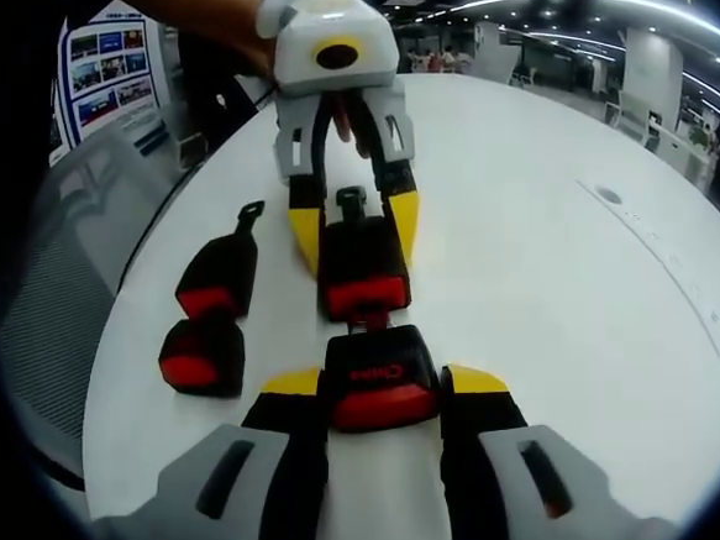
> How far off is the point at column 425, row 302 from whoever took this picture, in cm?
The camera is 15.5 cm from the point at column 425, row 302.
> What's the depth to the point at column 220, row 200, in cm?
The depth is 29.7 cm.
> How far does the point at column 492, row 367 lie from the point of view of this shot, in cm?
Looks like 12.1 cm.
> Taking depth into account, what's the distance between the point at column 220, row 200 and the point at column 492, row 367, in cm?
About 34.0 cm, straight-line.
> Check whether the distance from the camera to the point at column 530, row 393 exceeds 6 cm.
yes
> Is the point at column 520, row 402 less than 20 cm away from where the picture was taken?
yes
